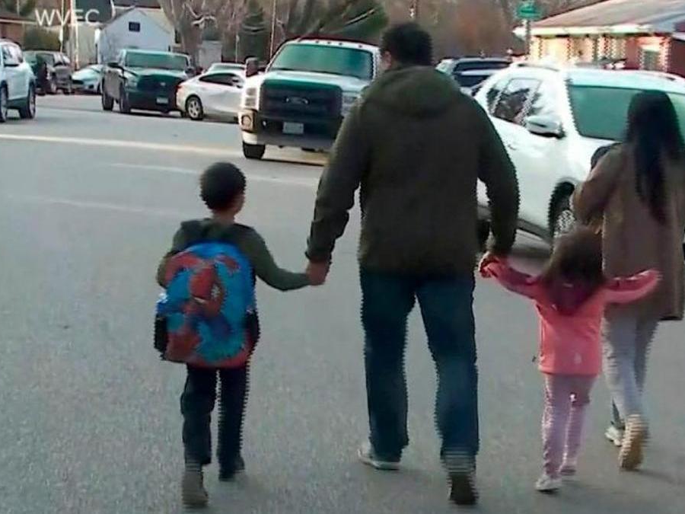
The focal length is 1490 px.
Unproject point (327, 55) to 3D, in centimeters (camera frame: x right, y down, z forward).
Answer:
(-26, -348, 2575)

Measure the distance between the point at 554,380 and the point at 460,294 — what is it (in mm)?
635

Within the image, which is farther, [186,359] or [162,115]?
[162,115]

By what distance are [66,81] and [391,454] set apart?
56.7 metres

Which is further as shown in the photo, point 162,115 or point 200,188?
point 162,115

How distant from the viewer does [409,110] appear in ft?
19.3

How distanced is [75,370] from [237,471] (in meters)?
2.27

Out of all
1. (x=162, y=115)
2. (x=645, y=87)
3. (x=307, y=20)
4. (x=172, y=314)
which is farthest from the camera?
(x=307, y=20)

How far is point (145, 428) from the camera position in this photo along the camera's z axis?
716cm

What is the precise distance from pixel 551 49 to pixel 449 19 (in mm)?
15475

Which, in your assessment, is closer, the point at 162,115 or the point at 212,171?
the point at 212,171

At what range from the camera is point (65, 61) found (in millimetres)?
65371

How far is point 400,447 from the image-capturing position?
257 inches

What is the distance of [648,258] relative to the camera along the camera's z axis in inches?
264

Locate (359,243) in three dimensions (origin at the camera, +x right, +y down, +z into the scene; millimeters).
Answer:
(71, -57, 6184)

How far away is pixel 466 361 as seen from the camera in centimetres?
609

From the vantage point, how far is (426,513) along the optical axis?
234 inches

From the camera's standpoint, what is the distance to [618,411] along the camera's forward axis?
701 cm

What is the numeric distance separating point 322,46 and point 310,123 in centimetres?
259

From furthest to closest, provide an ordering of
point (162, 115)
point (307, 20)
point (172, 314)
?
point (307, 20)
point (162, 115)
point (172, 314)

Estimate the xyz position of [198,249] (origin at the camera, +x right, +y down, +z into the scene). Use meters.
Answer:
(-0.56, -0.03, 5.85)

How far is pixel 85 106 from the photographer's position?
45931 millimetres

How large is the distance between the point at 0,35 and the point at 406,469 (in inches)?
2960
